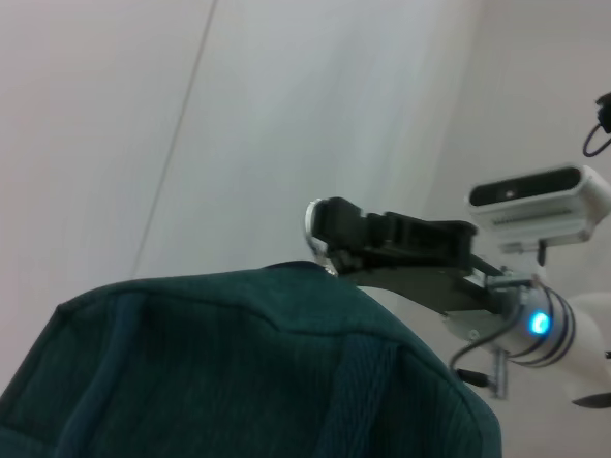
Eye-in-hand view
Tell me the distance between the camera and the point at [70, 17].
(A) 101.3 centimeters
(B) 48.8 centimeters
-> B
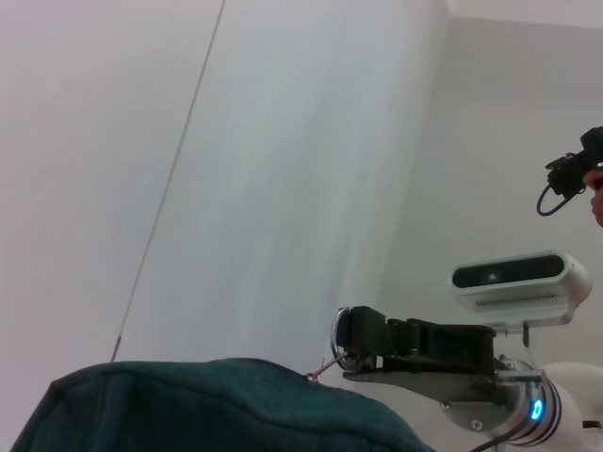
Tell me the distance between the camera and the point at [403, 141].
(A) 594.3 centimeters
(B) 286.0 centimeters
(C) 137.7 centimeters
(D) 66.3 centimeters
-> C
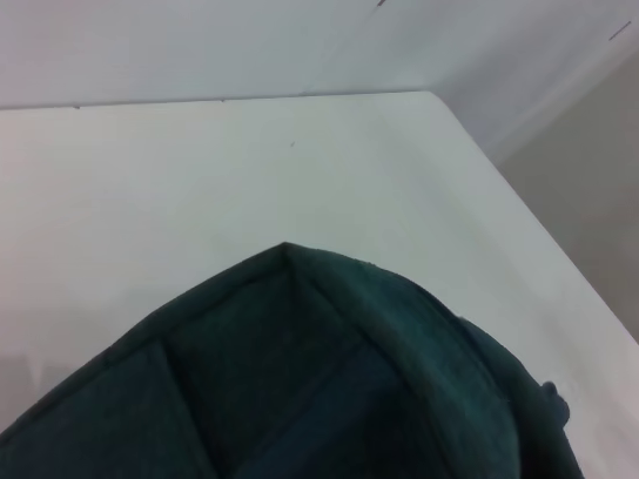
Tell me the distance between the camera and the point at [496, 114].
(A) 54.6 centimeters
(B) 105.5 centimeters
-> B
